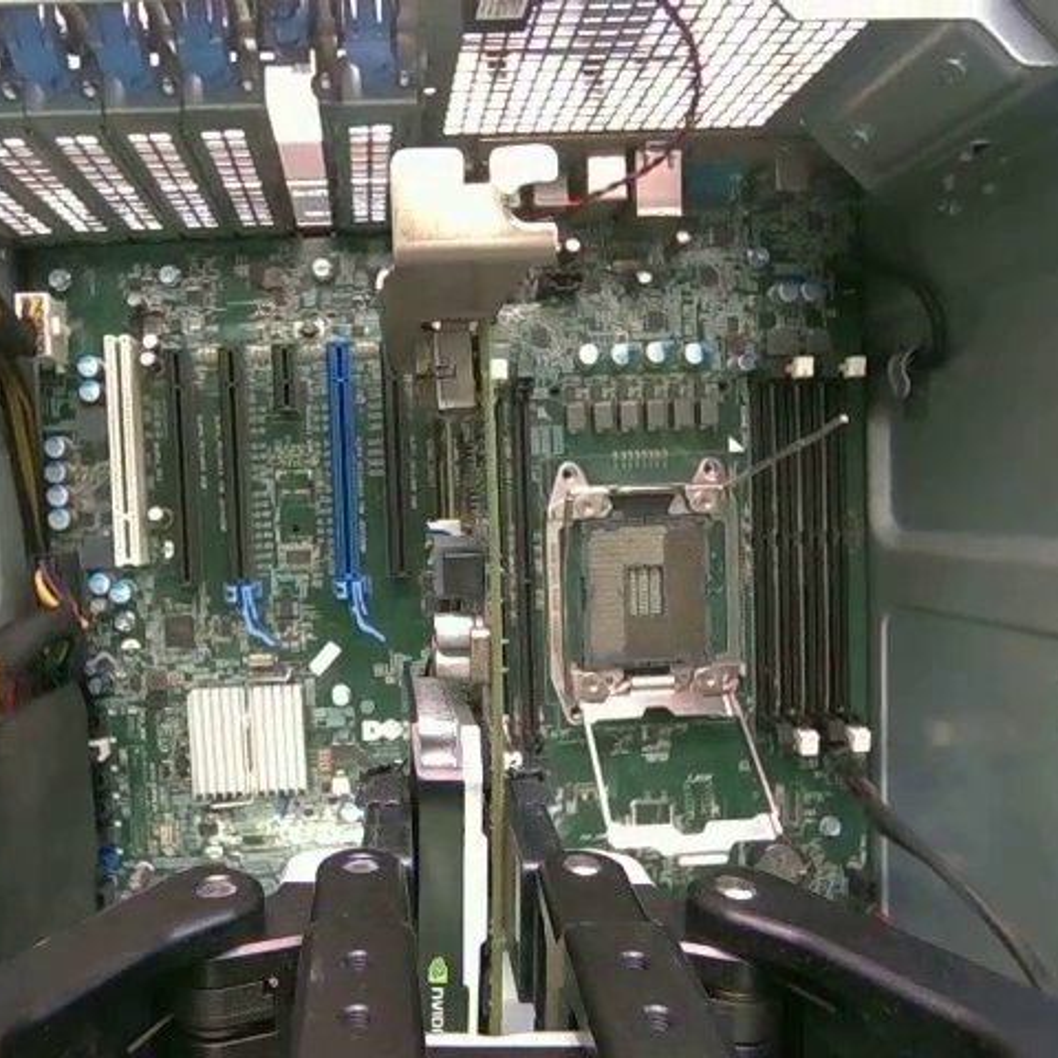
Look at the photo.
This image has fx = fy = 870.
The vector from the motherboard at pixel (263, 501) to the CPU socket at pixel (640, 556) has a length of 15 cm.
Seen from the camera, the CPU socket at pixel (640, 556) lies at a depth of 34 cm.
A gripper closing on the CPU socket at pixel (640, 556) needs an opening of about 8 cm.
